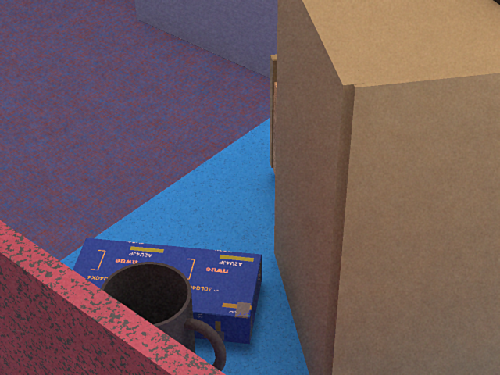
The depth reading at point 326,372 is 76.8 centimetres.
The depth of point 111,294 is 80.0 centimetres.
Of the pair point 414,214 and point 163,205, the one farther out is point 163,205.
